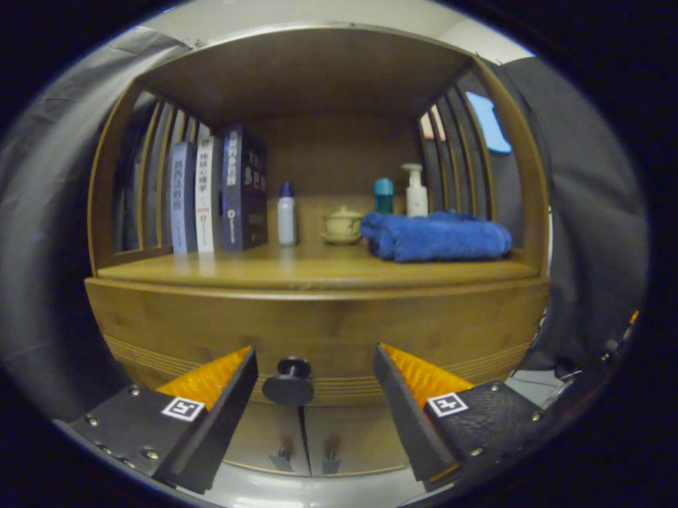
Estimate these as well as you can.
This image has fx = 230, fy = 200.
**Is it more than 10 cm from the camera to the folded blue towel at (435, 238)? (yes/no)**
Yes

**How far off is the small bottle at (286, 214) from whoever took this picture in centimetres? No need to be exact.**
42

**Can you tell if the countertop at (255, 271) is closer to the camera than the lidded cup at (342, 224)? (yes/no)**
Yes

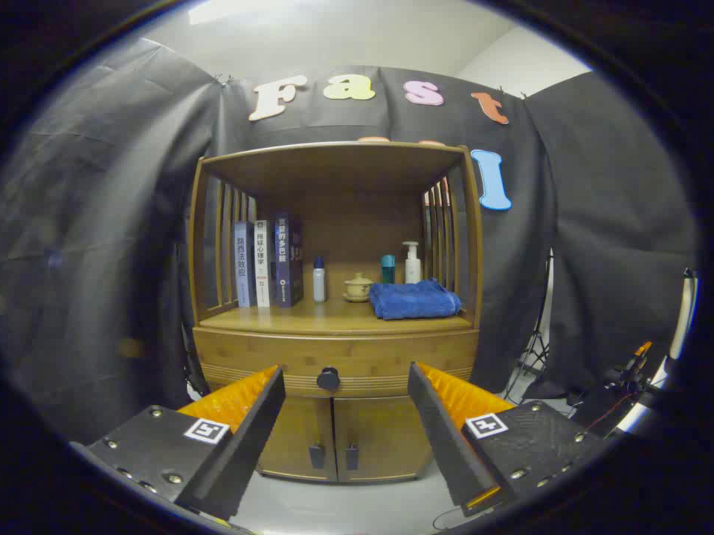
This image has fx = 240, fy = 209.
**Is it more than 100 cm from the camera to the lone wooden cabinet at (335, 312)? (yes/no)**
No

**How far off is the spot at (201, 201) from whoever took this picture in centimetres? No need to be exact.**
40

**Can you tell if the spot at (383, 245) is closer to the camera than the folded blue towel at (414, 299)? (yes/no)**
No

